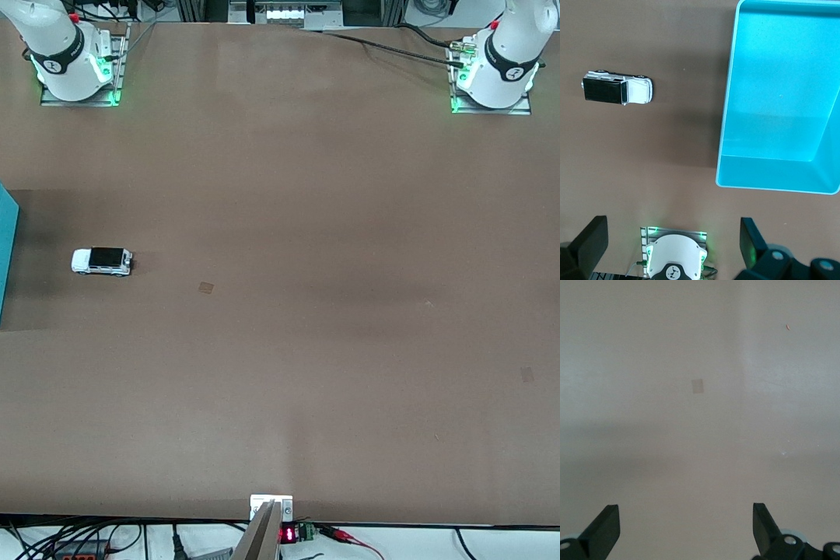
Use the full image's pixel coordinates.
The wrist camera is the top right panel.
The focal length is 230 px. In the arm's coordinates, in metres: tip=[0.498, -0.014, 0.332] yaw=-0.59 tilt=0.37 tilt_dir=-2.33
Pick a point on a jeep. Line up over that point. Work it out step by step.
Jeep: at (617, 89)
Spot straight below the gripper: (694, 94)
Offset right in the image ≈ -0.138 m
Offset up in the image ≈ 0.024 m
Image right, in the arm's axes = (cos(yaw), sin(yaw)) = (cos(-0.59), sin(-0.59)) = (0.831, -0.556)
Image up, in the arm's axes = (-sin(yaw), cos(yaw)) = (0.556, 0.831)
Move = offset right × image right + offset up × image up = -0.138 × (0.831, -0.556) + 0.024 × (0.556, 0.831) = (-0.101, 0.097) m
Target = tip + move = (0.498, -0.014) + (-0.101, 0.097) = (0.397, 0.083) m
Distance to move = √((-0.101)² + 0.097²) = 0.140 m
Already lined up (within 0.02 m)? 0.140 ≥ 0.02, so no
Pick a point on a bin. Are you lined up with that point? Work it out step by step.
Bin: at (788, 88)
Spot straight below the gripper: (694, 94)
Offset right in the image ≈ 0.186 m
Offset up in the image ≈ 0.015 m
Image right, in the arm's axes = (cos(yaw), sin(yaw)) = (cos(-0.59), sin(-0.59)) = (0.831, -0.556)
Image up, in the arm's axes = (-sin(yaw), cos(yaw)) = (0.556, 0.831)
Move = offset right × image right + offset up × image up = 0.186 × (0.831, -0.556) + 0.015 × (0.556, 0.831) = (0.163, -0.091) m
Target = tip + move = (0.498, -0.014) + (0.163, -0.091) = (0.661, -0.105) m
Distance to move = √(0.163² + (-0.091)²) = 0.187 m
Lined up (within 0.02 m)? 0.187 ≥ 0.02, so no
